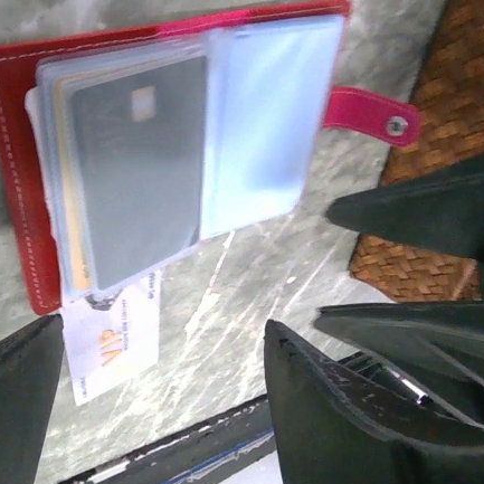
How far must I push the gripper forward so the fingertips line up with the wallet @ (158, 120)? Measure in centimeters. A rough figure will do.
7
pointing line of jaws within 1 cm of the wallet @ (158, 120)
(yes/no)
no
